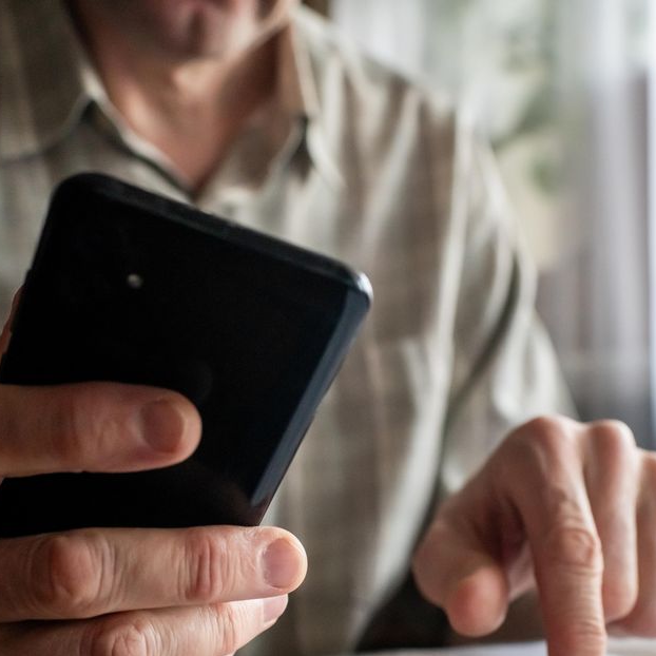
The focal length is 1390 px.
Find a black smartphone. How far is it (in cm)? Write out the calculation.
Pixel: (177, 342)
Opposite edges: (44, 532), (253, 231)
Size in the image = √((253 − 44)² + (532 − 231)²) = 366 px
Real size ≈ 8.3 cm
Distance = focal length × real size / size in the image = 1390 × 8.3 / 366 = 31.5 cm
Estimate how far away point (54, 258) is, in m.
0.31
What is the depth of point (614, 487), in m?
0.46
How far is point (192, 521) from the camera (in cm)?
34.2
